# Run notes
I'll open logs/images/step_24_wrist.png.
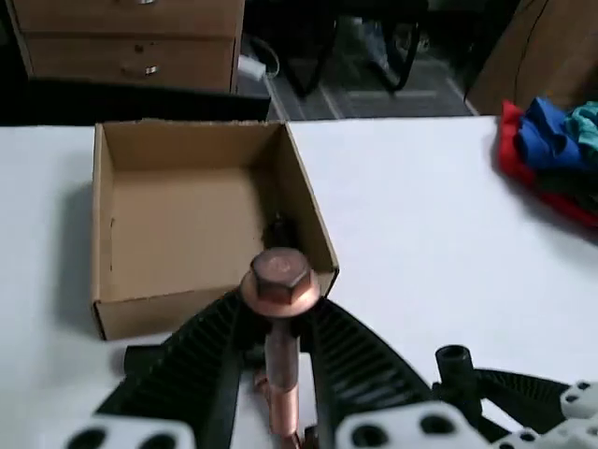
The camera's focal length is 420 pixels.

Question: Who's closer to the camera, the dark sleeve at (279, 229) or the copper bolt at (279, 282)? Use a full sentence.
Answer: Between the dark sleeve at (279, 229) and the copper bolt at (279, 282), the lens is nearest to the copper bolt.

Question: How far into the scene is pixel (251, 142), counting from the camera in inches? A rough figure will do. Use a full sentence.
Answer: Pixel (251, 142) lies at roughly 16 in from the camera.

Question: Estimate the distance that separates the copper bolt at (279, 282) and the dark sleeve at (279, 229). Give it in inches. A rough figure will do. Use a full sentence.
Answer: The actual distance between the copper bolt at (279, 282) and the dark sleeve at (279, 229) is close to 10 in.

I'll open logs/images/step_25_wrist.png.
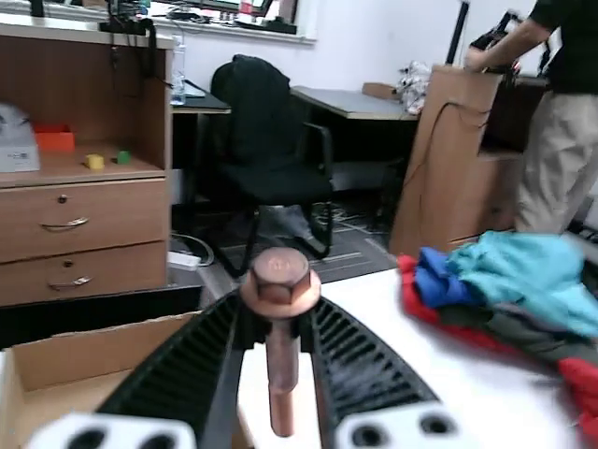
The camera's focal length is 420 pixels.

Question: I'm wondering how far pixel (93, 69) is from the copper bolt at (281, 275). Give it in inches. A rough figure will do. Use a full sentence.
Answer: The copper bolt at (281, 275) and pixel (93, 69) sit about 67 in from each other.

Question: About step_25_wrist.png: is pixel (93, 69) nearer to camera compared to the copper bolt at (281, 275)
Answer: no

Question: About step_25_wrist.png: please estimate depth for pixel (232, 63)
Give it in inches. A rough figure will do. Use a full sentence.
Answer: Pixel (232, 63) is at a depth of 105 in.

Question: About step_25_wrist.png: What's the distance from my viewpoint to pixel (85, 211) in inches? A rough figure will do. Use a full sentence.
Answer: The distance from the camera to pixel (85, 211) comes out to 55 in.

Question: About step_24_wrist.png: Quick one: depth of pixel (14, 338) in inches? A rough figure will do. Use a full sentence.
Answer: From the lens, pixel (14, 338) is about 11 in away.

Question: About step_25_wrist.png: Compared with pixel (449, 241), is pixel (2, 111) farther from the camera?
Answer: no

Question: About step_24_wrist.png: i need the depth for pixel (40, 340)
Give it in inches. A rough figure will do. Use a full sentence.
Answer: The distance from the camera to pixel (40, 340) is 11 in.

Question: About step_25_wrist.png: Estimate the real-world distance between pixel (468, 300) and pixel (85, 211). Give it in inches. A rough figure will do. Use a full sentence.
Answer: Measured point to point, pixel (468, 300) and pixel (85, 211) are 50 in apart.

